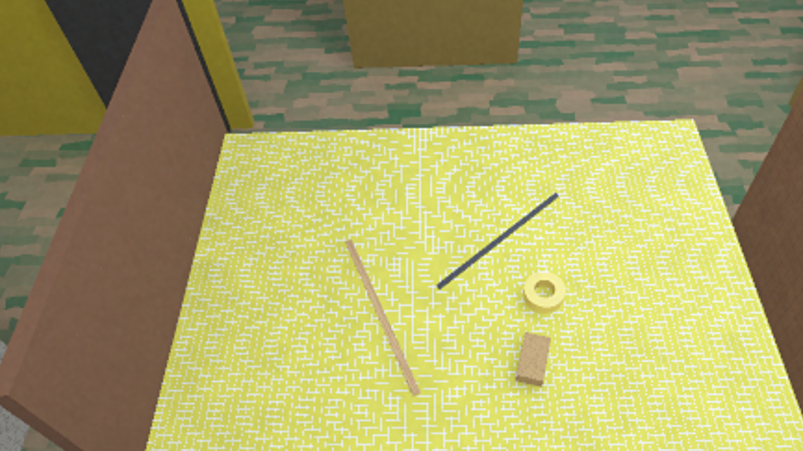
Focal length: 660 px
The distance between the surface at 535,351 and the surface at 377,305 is 25 centimeters.
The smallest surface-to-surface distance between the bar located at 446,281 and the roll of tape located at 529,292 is 8 centimeters.
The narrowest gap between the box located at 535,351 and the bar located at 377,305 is 13 centimeters.
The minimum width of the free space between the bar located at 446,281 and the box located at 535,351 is 14 centimeters.
